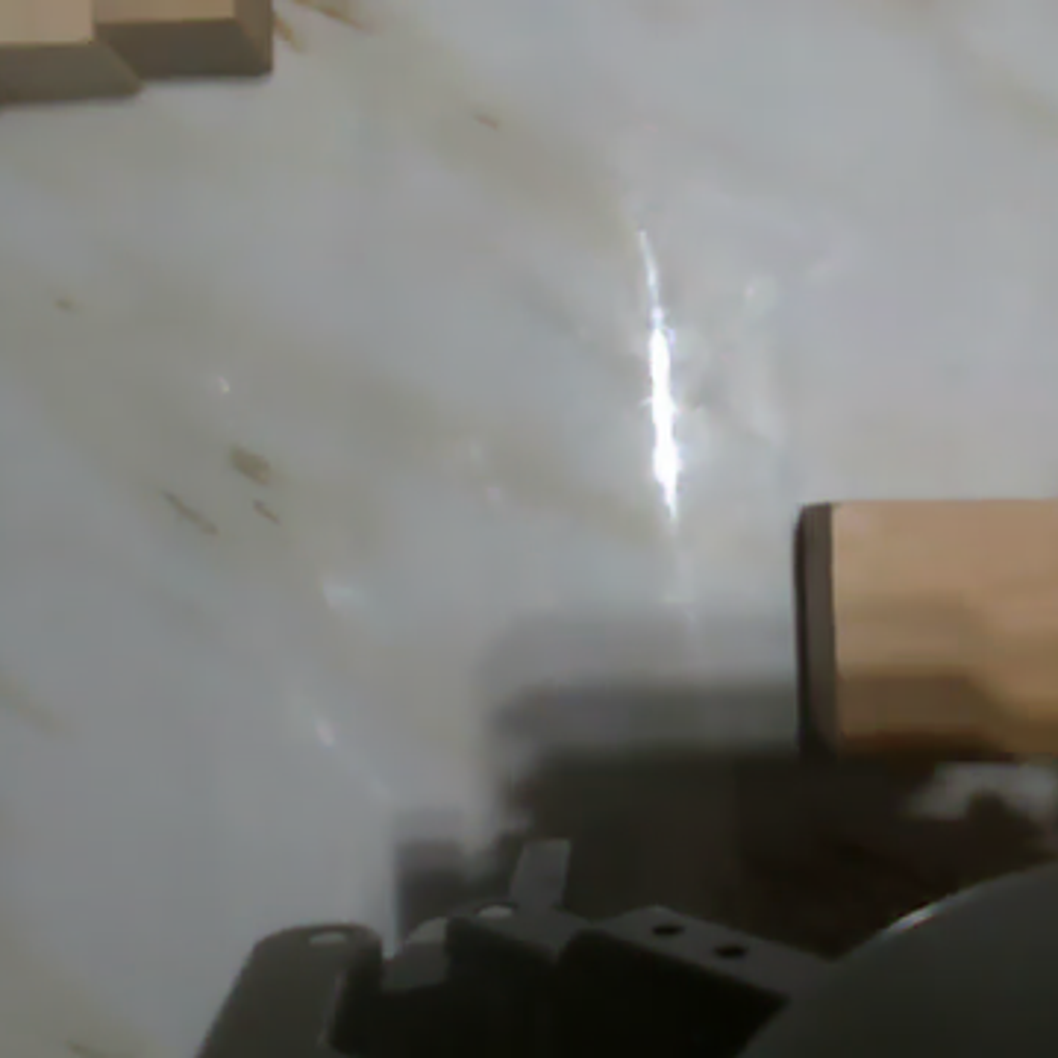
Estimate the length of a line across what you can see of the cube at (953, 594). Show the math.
Real size ≈ 4.7 cm
Edge pixels: (953, 501), (953, 750)
Size in pixels = 750 − 501 = 249 px
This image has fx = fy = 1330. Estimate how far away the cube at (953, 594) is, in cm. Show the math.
Distance = focal length × real size / size in pixels = 1330 × 4.7 / 249 = 25.1 cm
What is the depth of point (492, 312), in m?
0.302
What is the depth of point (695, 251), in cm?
30.2
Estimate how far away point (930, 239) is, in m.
0.302
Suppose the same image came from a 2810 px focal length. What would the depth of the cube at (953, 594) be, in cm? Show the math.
Distance = focal length × real size / size in pixels = 2810 × 4.7 / 249 = 53.0 cm
